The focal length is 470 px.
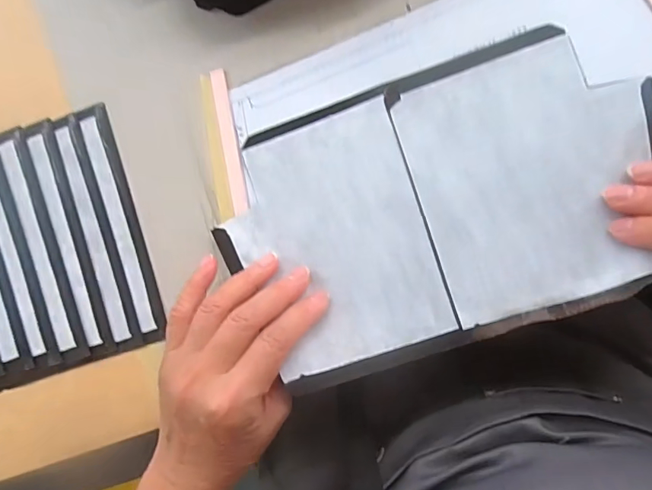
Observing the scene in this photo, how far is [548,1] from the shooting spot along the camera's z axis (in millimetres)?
283

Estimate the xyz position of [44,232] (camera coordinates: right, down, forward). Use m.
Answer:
(-0.196, -0.009, 0.347)

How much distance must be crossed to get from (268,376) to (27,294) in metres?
0.199

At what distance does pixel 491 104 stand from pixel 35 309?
1.110ft

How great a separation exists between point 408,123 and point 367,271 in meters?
0.097

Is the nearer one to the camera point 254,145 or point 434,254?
point 434,254

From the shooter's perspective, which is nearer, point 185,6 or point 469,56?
point 469,56

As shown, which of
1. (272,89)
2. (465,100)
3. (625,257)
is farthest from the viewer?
(272,89)

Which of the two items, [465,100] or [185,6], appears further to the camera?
[185,6]

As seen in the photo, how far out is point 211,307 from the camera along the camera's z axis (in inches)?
11.04

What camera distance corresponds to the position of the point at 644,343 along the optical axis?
14.30 inches

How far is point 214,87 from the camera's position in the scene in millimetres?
327

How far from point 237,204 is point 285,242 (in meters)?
0.042

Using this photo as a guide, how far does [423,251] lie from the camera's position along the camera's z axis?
0.961 ft

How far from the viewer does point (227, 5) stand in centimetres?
32.3

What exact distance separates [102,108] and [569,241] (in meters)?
0.324

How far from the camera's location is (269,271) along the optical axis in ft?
0.989

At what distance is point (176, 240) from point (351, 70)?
16.4 centimetres

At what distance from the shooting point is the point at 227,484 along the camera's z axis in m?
0.282

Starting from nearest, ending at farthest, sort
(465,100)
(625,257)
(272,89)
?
1. (625,257)
2. (465,100)
3. (272,89)

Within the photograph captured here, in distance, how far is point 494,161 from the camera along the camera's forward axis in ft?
0.937

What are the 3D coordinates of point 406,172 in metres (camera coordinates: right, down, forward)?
(0.052, -0.046, 0.297)

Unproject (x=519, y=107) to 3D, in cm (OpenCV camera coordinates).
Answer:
(12.0, -8.4, 28.4)
